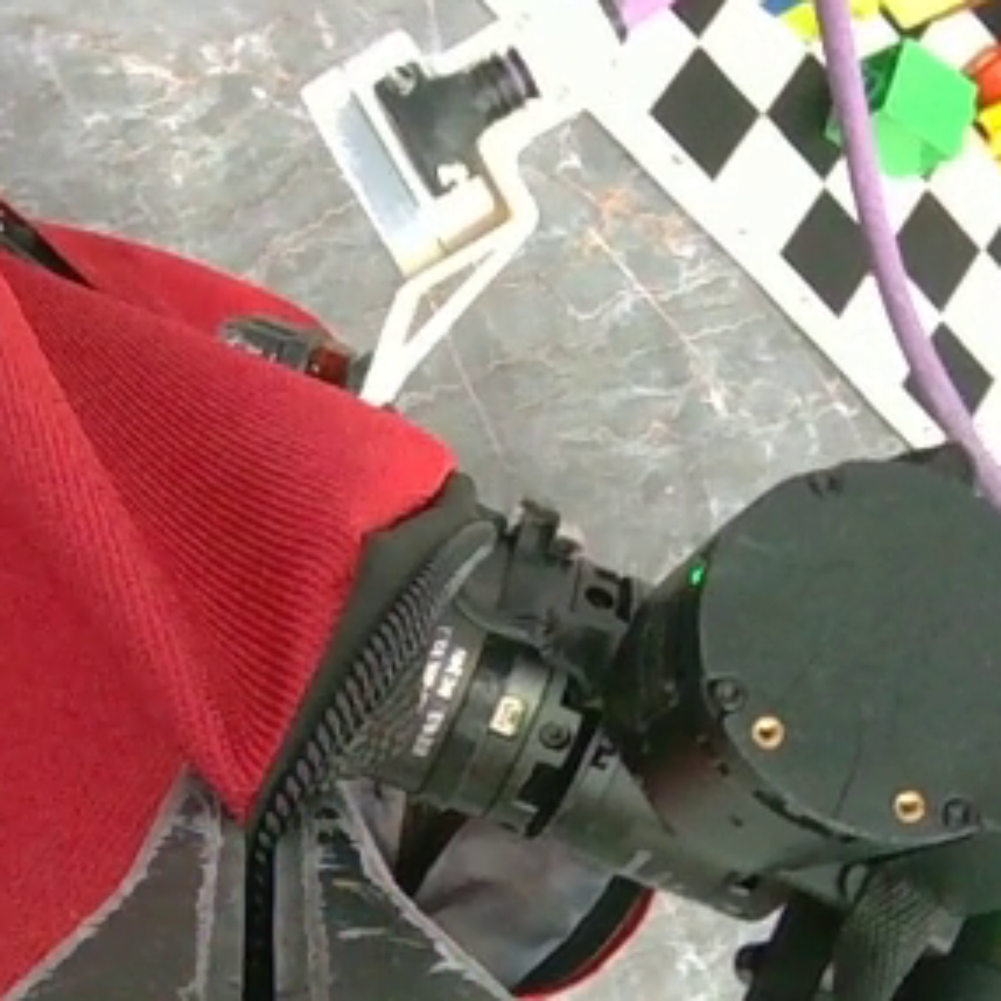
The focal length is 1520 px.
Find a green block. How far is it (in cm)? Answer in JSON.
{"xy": [915, 85], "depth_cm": 55.5}
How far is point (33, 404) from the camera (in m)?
0.175
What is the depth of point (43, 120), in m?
0.464
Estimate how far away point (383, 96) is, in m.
0.268
